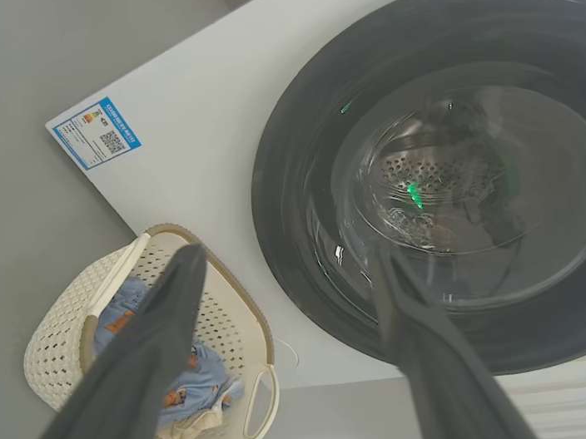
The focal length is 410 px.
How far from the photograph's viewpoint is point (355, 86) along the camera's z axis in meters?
0.372

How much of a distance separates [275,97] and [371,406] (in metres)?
1.059

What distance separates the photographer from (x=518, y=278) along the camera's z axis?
1.727ft

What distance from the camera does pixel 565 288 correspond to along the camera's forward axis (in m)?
0.489

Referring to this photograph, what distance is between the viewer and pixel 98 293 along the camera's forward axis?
0.406 meters

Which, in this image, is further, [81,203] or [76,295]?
[81,203]

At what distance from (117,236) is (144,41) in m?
0.386

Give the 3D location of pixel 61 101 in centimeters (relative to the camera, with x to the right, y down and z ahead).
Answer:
(-32.1, -16.4, 55.8)

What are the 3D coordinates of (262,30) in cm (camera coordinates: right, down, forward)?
(-2.9, -18.1, 37.9)

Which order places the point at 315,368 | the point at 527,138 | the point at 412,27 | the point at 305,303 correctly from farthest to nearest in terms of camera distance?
the point at 315,368, the point at 305,303, the point at 527,138, the point at 412,27

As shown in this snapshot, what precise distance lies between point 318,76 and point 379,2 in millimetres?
83

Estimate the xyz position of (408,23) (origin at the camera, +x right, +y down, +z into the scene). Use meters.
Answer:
(0.094, -0.160, 0.322)

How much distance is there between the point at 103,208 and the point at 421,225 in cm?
43.6

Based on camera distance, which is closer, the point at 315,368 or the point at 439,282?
the point at 439,282

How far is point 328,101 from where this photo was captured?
0.381 metres

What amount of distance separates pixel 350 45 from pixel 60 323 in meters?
0.393

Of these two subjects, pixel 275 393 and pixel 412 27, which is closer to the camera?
pixel 412 27

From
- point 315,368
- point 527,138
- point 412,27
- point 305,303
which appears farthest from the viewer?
point 315,368

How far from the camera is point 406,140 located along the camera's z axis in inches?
18.55

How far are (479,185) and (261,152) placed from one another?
263 mm

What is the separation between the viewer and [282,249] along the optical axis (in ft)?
1.650

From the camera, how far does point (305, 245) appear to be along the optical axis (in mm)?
496

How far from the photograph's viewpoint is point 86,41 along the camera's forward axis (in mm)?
621
